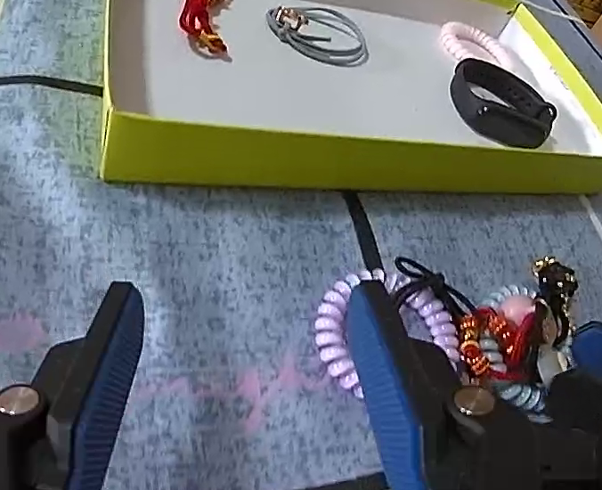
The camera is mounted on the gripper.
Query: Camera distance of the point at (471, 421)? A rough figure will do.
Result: Roughly 8 cm.
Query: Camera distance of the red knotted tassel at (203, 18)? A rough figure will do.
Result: Roughly 24 cm.
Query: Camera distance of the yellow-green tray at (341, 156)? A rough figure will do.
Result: Roughly 20 cm.
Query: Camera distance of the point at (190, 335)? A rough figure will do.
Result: Roughly 17 cm.
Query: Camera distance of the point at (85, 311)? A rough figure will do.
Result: Roughly 16 cm.
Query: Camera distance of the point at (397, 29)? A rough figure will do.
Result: Roughly 31 cm.
